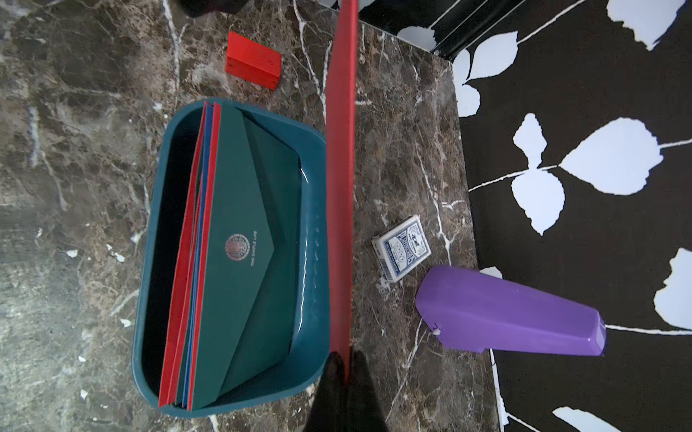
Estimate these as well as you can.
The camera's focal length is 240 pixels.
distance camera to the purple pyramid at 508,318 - 29.3 centimeters
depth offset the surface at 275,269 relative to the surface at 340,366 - 16.4 centimeters
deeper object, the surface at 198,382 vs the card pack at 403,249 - The card pack at 403,249
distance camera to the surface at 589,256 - 37.6 centimeters
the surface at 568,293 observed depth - 40.1 centimeters
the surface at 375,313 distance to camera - 35.2 centimeters
